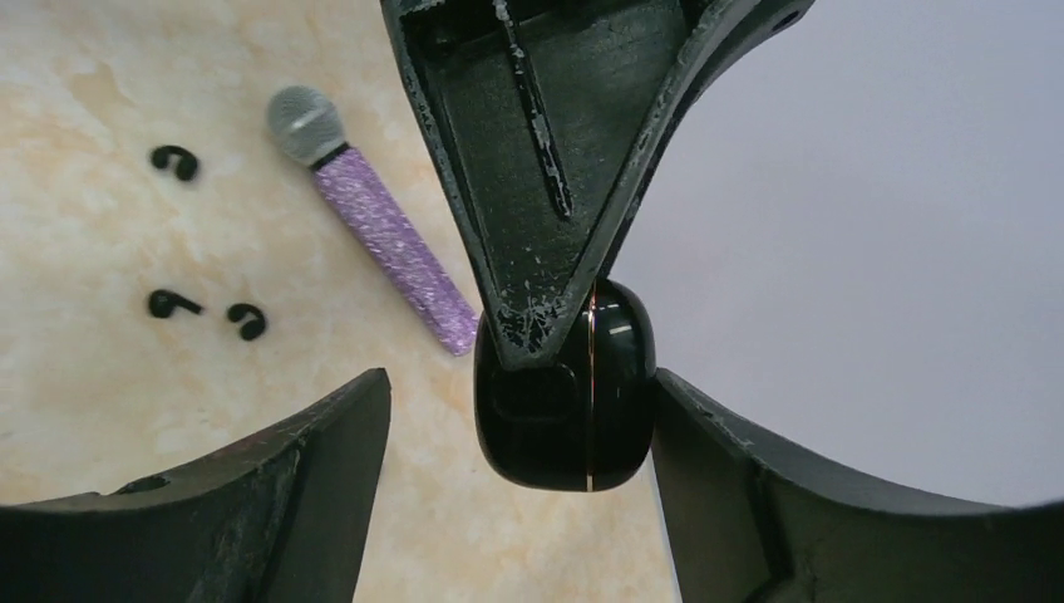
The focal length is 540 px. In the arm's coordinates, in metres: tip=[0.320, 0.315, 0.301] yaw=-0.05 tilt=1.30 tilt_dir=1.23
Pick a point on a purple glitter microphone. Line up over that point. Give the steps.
Purple glitter microphone: at (300, 113)
Spot straight below the gripper: (518, 380)
Offset right in the image ≈ 0.011 m (measured in the arm's xy plane; from this camera angle, the point appears left of the landing spot)
Offset up in the image ≈ 0.210 m
Image right, in the arm's axes = (cos(yaw), sin(yaw)) = (cos(-0.05), sin(-0.05)) = (0.999, -0.050)
Image up, in the arm's axes = (-sin(yaw), cos(yaw)) = (0.050, 0.999)
Move = offset right · image right + offset up · image up = 0.011 · (0.999, -0.050) + 0.210 · (0.050, 0.999) = (0.021, 0.209) m
New position = tip + move = (0.320, 0.315) + (0.021, 0.209) = (0.341, 0.524) m
Distance to move = √(0.021² + 0.209²) = 0.210 m
Lined up already (within 0.02 m)? 0.210 ≥ 0.02, so no
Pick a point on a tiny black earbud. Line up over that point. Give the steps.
Tiny black earbud: at (164, 300)
Spot straight below the gripper: (518, 380)
Offset right in the image ≈ -0.035 m
Offset up in the image ≈ 0.075 m
Image right, in the arm's axes = (cos(yaw), sin(yaw)) = (cos(-0.05), sin(-0.05)) = (0.999, -0.050)
Image up, in the arm's axes = (-sin(yaw), cos(yaw)) = (0.050, 0.999)
Move = offset right · image right + offset up · image up = -0.035 · (0.999, -0.050) + 0.075 · (0.050, 0.999) = (-0.031, 0.077) m
New position = tip + move = (0.320, 0.315) + (-0.031, 0.077) = (0.289, 0.392) m
Distance to move = √((-0.031)² + 0.077²) = 0.083 m
Lined up already (within 0.02 m)? 0.083 ≥ 0.02, so no
